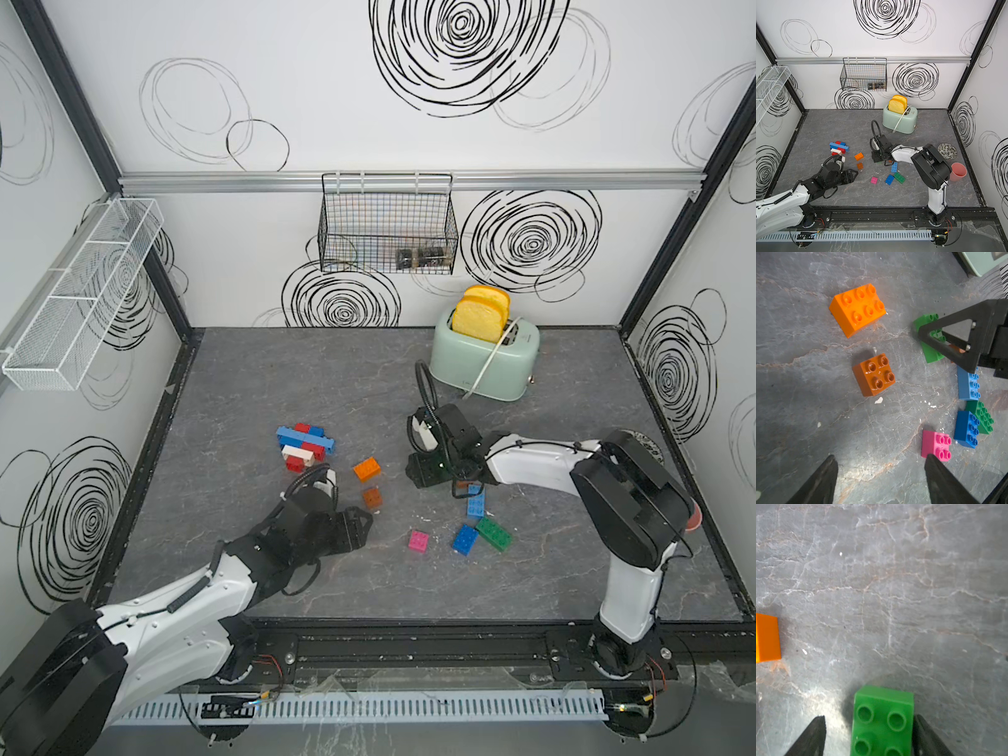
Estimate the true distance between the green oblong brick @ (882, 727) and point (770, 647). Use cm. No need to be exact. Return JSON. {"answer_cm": 9}
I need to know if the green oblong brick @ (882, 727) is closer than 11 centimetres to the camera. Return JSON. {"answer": true}
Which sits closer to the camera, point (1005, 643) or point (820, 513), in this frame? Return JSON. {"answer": "point (1005, 643)"}
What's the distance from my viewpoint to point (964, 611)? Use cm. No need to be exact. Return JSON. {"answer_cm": 10}
